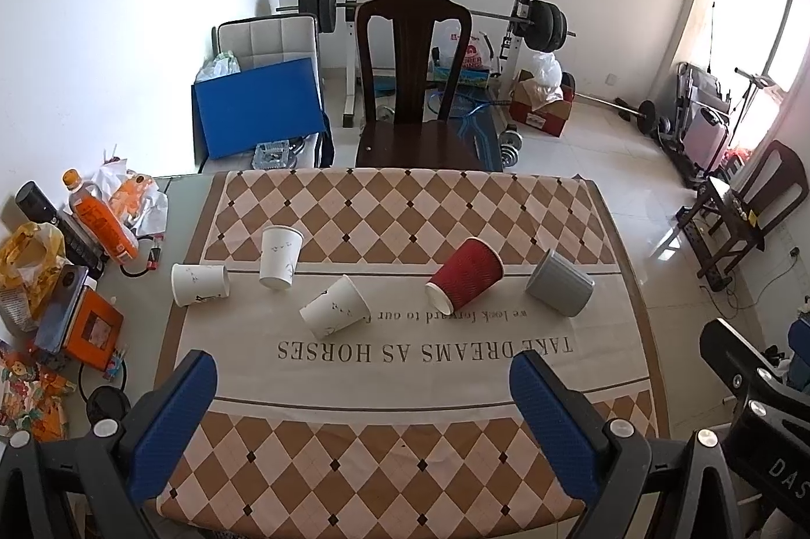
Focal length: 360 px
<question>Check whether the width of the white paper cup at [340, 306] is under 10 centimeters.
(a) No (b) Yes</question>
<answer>b</answer>
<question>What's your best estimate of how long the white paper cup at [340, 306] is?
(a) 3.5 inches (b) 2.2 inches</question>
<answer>a</answer>
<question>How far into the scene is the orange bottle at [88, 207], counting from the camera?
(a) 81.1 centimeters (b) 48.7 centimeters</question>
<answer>b</answer>
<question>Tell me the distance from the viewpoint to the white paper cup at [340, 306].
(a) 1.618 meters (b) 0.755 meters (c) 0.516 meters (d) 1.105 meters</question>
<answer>c</answer>
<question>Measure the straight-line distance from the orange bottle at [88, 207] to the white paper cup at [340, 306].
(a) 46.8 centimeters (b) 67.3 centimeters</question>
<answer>a</answer>
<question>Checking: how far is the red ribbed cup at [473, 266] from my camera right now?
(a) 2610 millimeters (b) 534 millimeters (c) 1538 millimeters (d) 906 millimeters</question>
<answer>b</answer>
